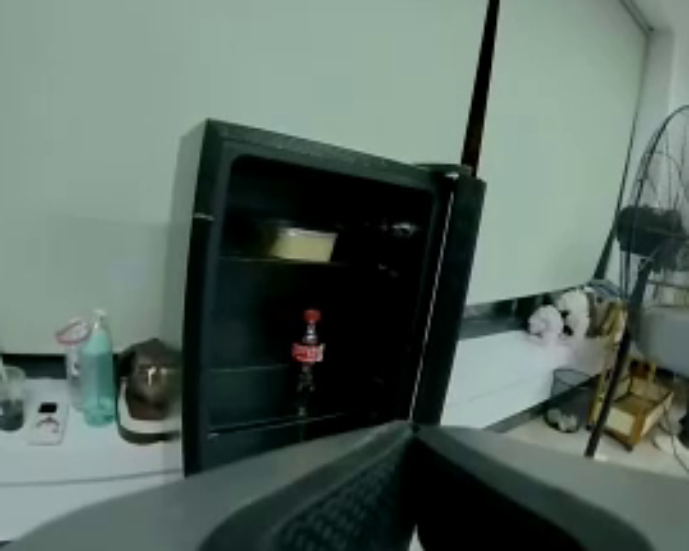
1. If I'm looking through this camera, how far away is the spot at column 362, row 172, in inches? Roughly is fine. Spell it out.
twenty inches
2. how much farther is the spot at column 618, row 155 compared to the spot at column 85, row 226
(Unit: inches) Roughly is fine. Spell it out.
forty-nine inches
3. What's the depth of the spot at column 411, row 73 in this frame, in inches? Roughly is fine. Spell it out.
forty-five inches
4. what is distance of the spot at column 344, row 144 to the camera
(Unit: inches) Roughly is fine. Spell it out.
forty-three inches
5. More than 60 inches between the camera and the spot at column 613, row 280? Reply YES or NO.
YES
